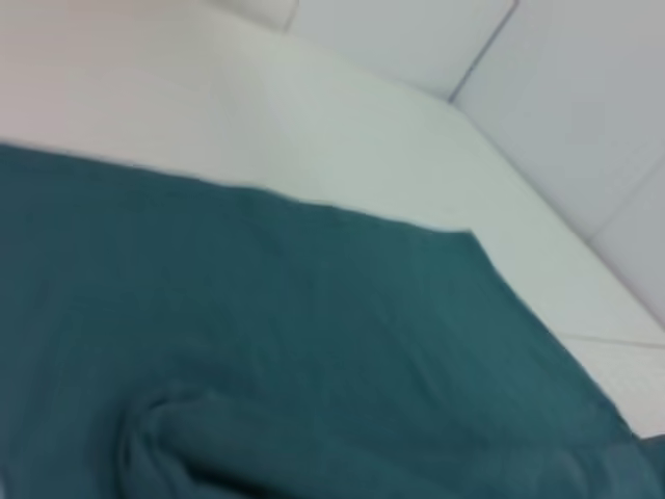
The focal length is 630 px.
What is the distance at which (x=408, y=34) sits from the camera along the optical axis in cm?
103.6

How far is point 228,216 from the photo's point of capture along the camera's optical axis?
480 millimetres

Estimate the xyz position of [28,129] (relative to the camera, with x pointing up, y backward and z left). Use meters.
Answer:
(0.084, -0.433, 0.201)

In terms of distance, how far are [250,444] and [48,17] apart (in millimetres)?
456

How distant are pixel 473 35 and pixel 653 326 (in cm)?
56.9

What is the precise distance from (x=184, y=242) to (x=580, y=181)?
28.75 inches

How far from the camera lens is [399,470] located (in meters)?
0.335

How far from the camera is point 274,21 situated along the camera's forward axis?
0.921 metres

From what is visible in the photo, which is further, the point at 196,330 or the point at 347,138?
the point at 347,138

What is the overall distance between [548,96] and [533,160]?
0.341 feet

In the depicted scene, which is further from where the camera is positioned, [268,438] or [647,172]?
[647,172]

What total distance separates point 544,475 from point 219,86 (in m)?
0.475

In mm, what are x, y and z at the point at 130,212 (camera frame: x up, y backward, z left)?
(27, -420, 129)

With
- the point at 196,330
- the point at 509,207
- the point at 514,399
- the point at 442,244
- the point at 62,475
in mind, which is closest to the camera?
the point at 62,475

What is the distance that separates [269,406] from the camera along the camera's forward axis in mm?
352

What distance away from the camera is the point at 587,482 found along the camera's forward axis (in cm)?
46.2

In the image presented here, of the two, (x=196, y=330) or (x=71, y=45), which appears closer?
(x=196, y=330)

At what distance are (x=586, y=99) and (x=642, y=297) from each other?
314 mm

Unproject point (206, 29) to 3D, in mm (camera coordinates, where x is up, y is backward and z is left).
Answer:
(272, -776, 145)

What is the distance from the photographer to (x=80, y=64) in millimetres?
540

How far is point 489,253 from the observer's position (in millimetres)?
709

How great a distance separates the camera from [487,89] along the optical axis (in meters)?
1.116

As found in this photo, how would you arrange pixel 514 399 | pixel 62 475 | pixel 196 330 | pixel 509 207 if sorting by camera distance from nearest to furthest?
pixel 62 475
pixel 196 330
pixel 514 399
pixel 509 207
